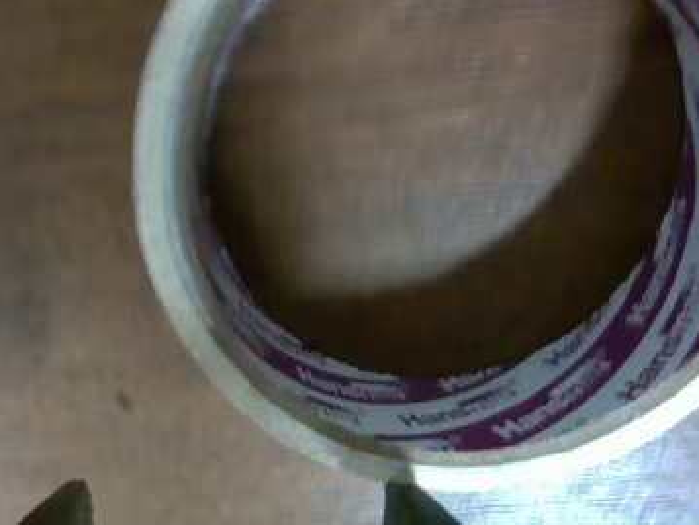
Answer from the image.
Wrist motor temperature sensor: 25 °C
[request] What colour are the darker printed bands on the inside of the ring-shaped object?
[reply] The darker printed bands are purple.
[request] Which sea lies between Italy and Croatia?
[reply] The Adriatic Sea lies between Italy and Croatia.
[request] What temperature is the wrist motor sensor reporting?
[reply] The wrist motor sensor is reporting 25 °C.
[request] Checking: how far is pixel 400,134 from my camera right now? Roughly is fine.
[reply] 106 mm.
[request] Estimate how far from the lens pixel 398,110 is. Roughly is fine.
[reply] 105 mm.
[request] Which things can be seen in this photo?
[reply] A roll of tape, a brown surface and two dark gripper tips at the bottom edge are in view.
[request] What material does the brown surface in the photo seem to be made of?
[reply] Wood or wood-look laminate
